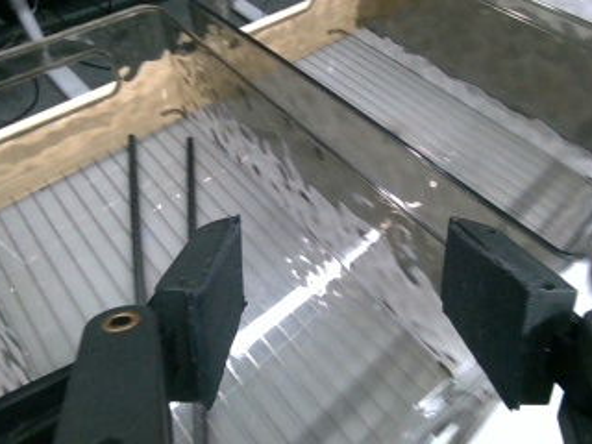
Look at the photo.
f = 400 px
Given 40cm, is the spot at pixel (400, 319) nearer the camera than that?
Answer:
yes
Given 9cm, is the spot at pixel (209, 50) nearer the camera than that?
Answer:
no
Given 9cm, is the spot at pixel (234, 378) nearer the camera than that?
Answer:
no
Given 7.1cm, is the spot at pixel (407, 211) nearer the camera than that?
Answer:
no
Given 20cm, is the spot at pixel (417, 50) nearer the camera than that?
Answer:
no
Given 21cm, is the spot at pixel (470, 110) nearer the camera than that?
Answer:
no
